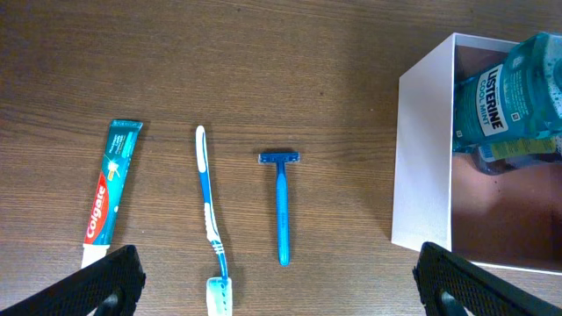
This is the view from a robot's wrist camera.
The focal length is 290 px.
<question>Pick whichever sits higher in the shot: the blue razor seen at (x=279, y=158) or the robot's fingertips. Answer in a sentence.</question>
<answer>In the shot, the blue razor seen at (x=279, y=158) appears higher than the robot's fingertips.</answer>
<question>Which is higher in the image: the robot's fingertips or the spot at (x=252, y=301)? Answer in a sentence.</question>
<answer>The robot's fingertips are higher in the image.</answer>
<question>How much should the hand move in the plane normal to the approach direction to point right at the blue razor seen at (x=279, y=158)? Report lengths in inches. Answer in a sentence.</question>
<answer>The alignment correction needed for the blue razor seen at (x=279, y=158) in the end effector's frame is 0.1 in left and 2.3 in down.</answer>
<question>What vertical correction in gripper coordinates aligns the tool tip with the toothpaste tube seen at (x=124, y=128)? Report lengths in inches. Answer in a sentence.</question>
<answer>The TCP, moving up or down in the end effector's frame to center on the toothpaste tube seen at (x=124, y=128), needs to go 1.1 in down.</answer>
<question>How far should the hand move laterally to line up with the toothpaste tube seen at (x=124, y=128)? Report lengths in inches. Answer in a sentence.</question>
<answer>The lateral offset of the toothpaste tube seen at (x=124, y=128) from the gripper fingertips is 6.3 in left.</answer>
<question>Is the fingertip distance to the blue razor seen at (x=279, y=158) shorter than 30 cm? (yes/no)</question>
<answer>yes</answer>
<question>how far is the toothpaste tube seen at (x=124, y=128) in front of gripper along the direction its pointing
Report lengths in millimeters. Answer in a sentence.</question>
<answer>Counting only the direction the gripper points, the toothpaste tube seen at (x=124, y=128) is ahead of the jaw tips by 200 mm.</answer>
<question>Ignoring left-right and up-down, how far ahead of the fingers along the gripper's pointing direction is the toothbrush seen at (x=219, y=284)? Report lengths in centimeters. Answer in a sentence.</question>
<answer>Only counting the approach direction, the toothbrush seen at (x=219, y=284) is forward of the fingertip plane by 12.0 cm.</answer>
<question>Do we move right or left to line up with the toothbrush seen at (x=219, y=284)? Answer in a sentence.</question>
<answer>The toothbrush seen at (x=219, y=284) lies to the gripper's left.</answer>
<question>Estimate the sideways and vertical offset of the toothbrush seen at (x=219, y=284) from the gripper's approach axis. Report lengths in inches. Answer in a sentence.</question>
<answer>The sideways and vertical offset from the gripper's axis to the toothbrush seen at (x=219, y=284) is 2.3 in left and 6.1 in down.</answer>
